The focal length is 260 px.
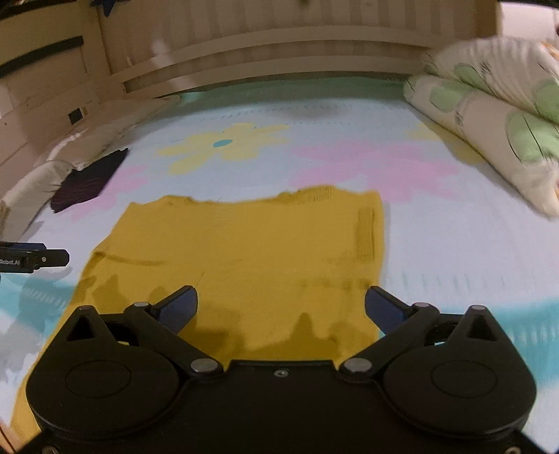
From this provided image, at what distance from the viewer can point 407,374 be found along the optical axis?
0.166 ft

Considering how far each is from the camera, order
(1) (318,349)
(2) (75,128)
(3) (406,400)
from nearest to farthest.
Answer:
(3) (406,400)
(1) (318,349)
(2) (75,128)

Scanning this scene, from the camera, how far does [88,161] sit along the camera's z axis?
0.639 m

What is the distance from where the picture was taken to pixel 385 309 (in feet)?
0.348

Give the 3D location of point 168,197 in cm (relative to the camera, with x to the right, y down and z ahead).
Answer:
(-20.9, -6.3, 42.9)

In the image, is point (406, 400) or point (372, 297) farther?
point (372, 297)

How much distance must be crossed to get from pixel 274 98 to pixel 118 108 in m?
0.690

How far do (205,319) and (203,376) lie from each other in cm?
20.2

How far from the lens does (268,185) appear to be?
1.357 ft

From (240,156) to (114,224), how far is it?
0.914ft

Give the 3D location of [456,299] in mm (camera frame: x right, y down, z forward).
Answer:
(175, 68, 220)

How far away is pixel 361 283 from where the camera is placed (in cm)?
24.3

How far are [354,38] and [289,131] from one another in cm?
59.1

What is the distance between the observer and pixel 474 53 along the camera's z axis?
31.2 cm

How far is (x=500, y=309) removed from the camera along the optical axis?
0.645 feet

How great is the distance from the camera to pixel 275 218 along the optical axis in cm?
33.1

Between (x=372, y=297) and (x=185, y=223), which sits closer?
(x=372, y=297)

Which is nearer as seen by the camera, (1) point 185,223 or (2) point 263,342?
(2) point 263,342

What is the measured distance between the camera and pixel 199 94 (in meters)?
0.958

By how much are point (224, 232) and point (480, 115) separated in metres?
0.478

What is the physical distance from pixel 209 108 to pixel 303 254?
74.8 cm

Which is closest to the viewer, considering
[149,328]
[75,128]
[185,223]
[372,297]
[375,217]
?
[149,328]

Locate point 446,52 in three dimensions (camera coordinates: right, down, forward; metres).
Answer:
(0.389, -0.436, 0.424)
